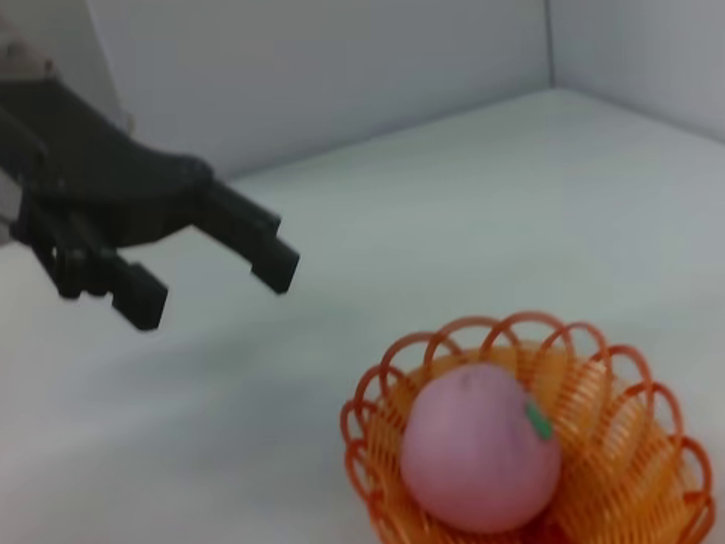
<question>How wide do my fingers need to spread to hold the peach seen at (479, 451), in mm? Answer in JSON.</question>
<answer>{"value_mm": 60}</answer>
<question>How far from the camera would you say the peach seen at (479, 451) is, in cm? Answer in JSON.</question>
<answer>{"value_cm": 33.5}</answer>
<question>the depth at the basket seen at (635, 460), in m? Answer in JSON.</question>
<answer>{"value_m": 0.357}</answer>
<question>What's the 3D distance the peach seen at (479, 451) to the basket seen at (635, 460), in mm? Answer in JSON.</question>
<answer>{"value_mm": 67}</answer>
